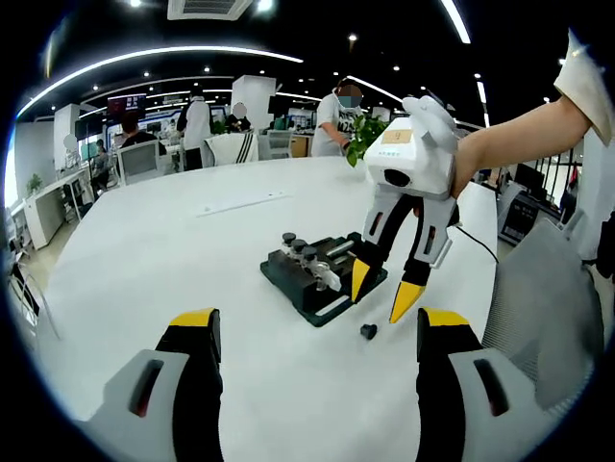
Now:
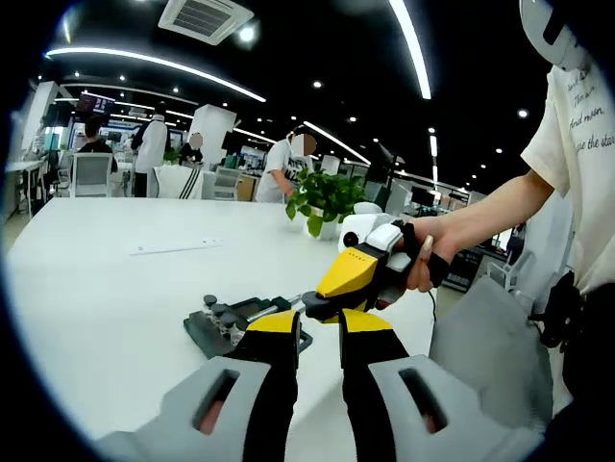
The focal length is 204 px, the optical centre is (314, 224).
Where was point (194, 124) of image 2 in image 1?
[234, 96]
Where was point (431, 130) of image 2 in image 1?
[477, 76]
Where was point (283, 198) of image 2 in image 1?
[340, 150]
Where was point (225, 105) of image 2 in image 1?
[262, 72]
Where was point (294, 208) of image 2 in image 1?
[355, 155]
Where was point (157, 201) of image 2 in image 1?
[214, 169]
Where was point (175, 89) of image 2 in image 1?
[206, 69]
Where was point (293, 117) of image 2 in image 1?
[335, 73]
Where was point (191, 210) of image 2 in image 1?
[251, 170]
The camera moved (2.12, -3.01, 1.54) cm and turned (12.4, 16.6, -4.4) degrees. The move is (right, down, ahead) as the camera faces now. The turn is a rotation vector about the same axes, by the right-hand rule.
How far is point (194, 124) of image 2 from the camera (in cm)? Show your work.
Same point in image 1: (234, 96)
Lens distortion: too large to triangulate
Estimated depth ≈ 392.9 cm
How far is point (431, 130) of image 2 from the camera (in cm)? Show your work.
Same point in image 1: (477, 76)
Lens distortion: too large to triangulate
Estimated depth ≈ 349.5 cm
